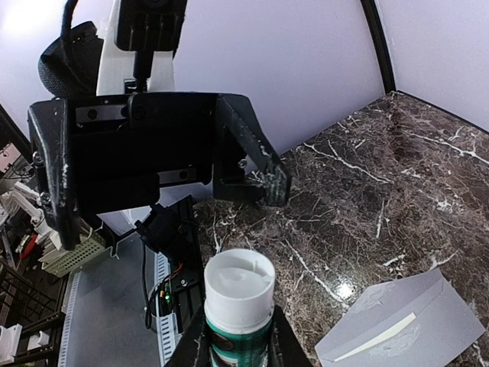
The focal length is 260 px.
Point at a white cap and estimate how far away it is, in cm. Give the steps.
Location: (238, 274)
Opposite edges: (205, 291), (273, 291)
Span in the image = 273 - 205 = 68 px
Physical span ~ 1.9 cm
Depth = focal length * physical span / span in the image = 260 * 1.9 / 68 = 7.3 cm
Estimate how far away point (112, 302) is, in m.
0.566
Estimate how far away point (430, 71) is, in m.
0.516
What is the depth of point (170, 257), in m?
0.541
